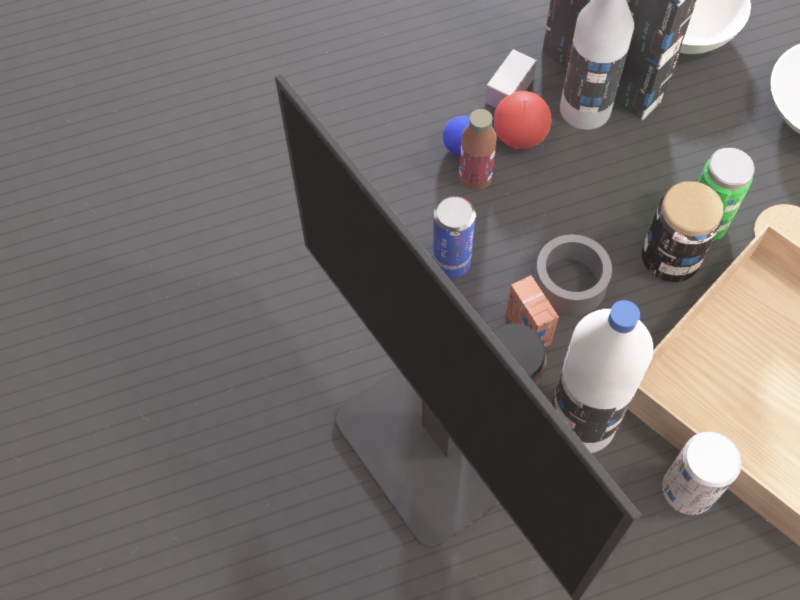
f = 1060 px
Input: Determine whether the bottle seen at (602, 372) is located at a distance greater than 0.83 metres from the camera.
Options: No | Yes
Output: Yes
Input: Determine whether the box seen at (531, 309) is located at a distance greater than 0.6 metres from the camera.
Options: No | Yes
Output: Yes
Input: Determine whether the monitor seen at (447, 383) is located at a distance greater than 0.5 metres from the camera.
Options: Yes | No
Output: Yes
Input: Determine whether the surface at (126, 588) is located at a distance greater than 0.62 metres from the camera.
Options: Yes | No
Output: Yes
